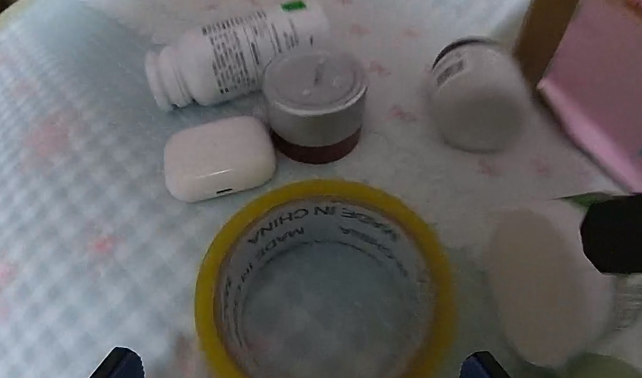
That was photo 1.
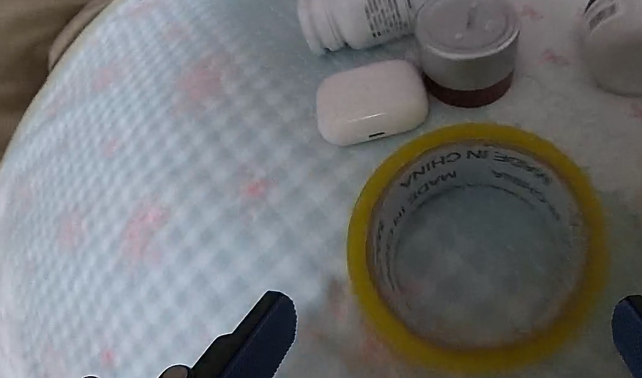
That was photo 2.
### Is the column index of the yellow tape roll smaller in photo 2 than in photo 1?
No.

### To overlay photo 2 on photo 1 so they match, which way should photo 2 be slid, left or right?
Left.

